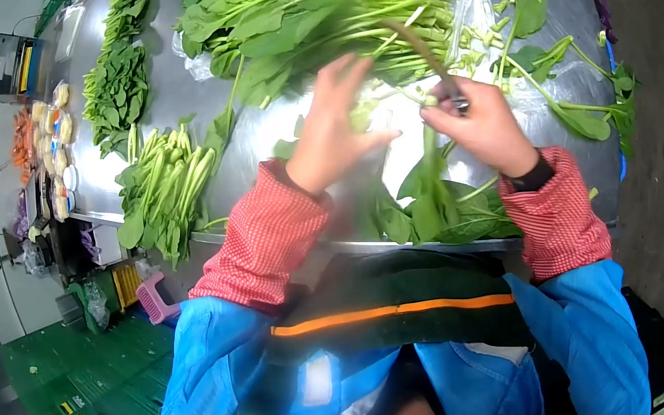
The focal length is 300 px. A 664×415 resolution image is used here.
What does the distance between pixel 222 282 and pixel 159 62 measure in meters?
0.694

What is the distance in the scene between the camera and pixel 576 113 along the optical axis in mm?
360

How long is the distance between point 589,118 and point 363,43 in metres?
0.414

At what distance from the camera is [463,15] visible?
1.288ft

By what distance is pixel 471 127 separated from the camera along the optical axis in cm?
24.6

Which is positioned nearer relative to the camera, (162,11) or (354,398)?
(354,398)

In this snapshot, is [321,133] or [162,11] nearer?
[321,133]

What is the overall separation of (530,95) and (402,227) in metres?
0.320

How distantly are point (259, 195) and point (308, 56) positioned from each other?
0.287m

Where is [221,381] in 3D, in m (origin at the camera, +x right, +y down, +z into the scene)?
(-0.092, 0.145, 0.202)

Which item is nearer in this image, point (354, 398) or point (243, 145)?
point (354, 398)

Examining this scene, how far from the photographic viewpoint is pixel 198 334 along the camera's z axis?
0.274m

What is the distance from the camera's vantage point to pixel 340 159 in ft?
0.980

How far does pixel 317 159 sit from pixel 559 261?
0.284 meters

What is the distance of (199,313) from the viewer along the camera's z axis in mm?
304

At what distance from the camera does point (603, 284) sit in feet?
0.667

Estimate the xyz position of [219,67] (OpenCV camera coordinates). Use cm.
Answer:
(-23.9, -28.3, 53.5)

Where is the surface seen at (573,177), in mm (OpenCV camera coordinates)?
(237, -23, 220)

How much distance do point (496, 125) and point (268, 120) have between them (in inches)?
17.99

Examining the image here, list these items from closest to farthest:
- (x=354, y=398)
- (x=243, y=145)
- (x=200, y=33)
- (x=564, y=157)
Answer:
1. (x=354, y=398)
2. (x=564, y=157)
3. (x=200, y=33)
4. (x=243, y=145)

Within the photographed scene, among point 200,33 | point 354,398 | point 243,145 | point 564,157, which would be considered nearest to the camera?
point 354,398

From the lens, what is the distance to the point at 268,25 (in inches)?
13.74

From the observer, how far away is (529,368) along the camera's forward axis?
145 millimetres
